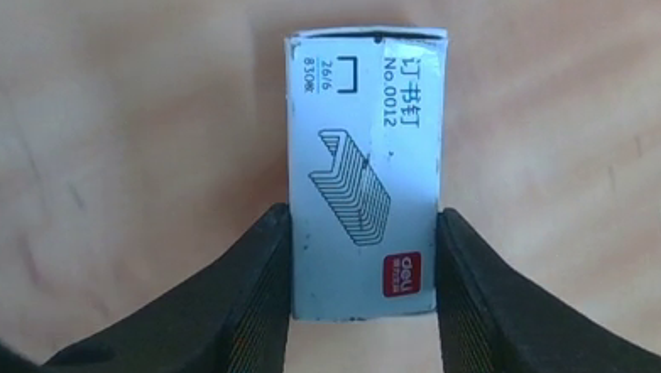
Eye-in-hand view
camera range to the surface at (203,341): 8.1 cm
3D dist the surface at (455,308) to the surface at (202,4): 7.7 cm
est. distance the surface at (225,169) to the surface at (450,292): 5.8 cm
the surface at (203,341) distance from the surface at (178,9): 8.1 cm
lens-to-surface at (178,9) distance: 14.2 cm
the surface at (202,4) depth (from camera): 14.2 cm
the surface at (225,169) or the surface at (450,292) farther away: the surface at (225,169)
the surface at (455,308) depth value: 10.7 cm
